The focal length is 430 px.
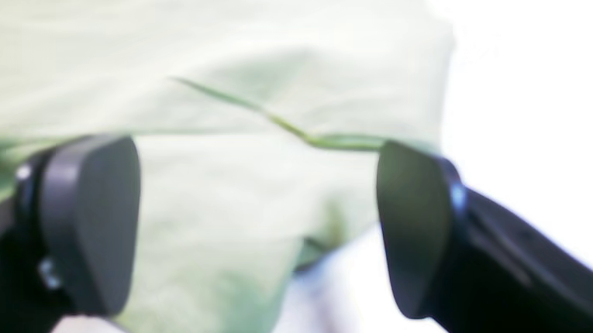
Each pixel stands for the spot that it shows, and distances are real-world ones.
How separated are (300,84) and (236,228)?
0.220ft

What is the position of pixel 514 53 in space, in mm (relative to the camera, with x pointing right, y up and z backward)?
(110, 57, -235)

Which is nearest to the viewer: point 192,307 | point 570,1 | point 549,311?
point 549,311

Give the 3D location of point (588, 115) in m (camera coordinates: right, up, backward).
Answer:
(0.137, 0.024, -0.217)

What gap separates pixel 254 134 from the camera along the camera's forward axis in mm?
166

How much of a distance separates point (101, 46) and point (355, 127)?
12.8cm

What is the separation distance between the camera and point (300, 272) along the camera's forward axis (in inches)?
6.08

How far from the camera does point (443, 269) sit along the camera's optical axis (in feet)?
0.26

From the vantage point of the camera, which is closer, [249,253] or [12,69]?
[249,253]

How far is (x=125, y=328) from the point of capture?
137mm

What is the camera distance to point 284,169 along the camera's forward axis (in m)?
0.15

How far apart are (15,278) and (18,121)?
0.407 ft

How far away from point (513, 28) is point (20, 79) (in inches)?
9.83

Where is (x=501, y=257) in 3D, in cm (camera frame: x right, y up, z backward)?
(3.2, -1.4, -6.8)

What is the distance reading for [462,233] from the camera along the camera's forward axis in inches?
2.91

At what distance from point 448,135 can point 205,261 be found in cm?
12.6

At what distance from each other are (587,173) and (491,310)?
162 mm

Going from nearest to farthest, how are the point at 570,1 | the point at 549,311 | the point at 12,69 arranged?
the point at 549,311
the point at 12,69
the point at 570,1

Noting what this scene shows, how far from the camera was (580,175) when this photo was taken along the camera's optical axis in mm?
197

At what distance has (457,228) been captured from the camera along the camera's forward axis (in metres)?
0.07

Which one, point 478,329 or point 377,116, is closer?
point 478,329

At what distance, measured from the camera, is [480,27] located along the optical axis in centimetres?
24.3

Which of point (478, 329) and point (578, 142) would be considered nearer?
point (478, 329)
